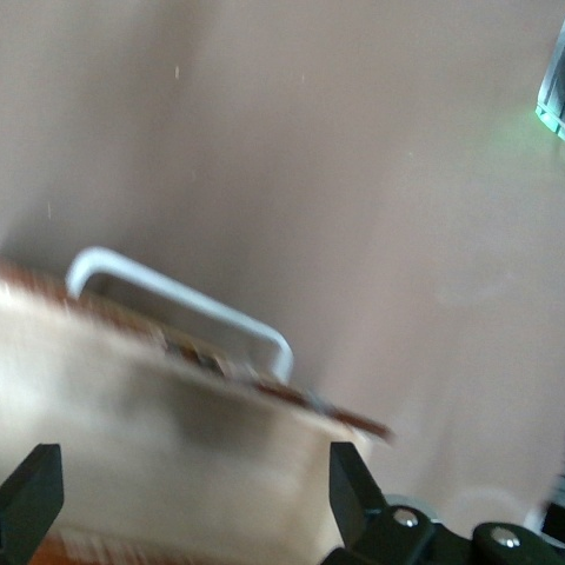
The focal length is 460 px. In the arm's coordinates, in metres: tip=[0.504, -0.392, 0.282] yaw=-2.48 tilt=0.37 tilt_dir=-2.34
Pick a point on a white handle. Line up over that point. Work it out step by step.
White handle: pixel (92, 261)
Spot straight below the gripper: (119, 362)
Gap right in the picture: about -0.010 m
Gap up in the picture: about 0.079 m
Picture right, in the arm's axes = (cos(yaw), sin(yaw)) = (cos(-2.48), sin(-2.48)) = (-0.789, -0.614)
Picture up, in the arm's axes = (-sin(yaw), cos(yaw)) = (0.614, -0.789)
Move = gap right * picture right + gap up * picture up = -0.010 * (-0.789, -0.614) + 0.079 * (0.614, -0.789) = (0.056, -0.056) m
Target = tip + move = (0.504, -0.392) + (0.056, -0.056) = (0.560, -0.448) m
Distance to move = sqrt(0.056^2 + (-0.056)^2) = 0.079 m
Lined up before moving (within 0.02 m)? 0.079 >= 0.02, so no
